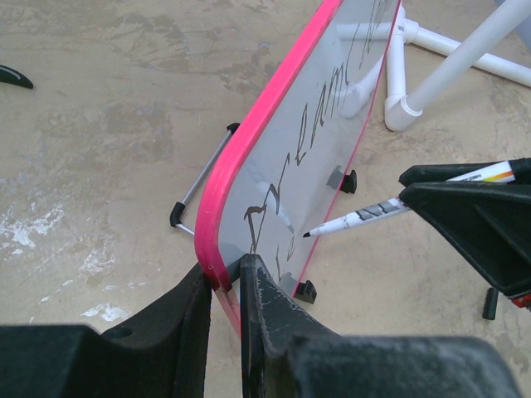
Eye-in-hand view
gap fingertips the marker at x=498, y=173: 14 cm
fingertips to the board at x=280, y=166: 4 cm
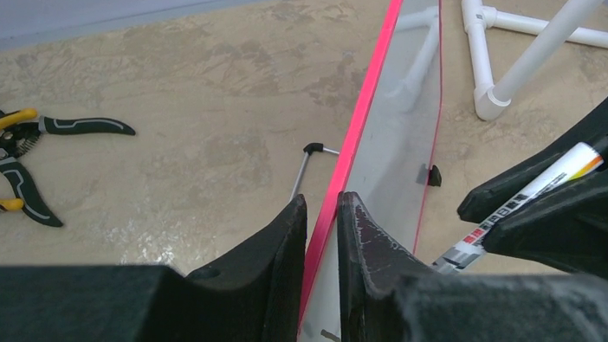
gap fingertips the marker at x=580, y=160: 10 cm
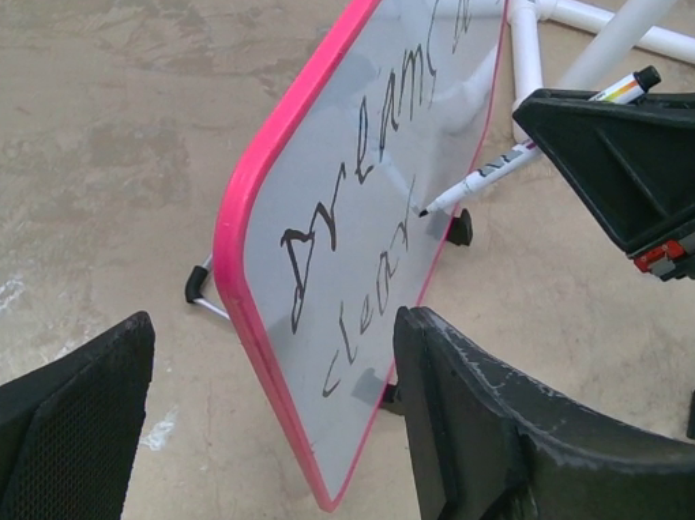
gap fingertips the marker at x=632, y=86: 20 cm
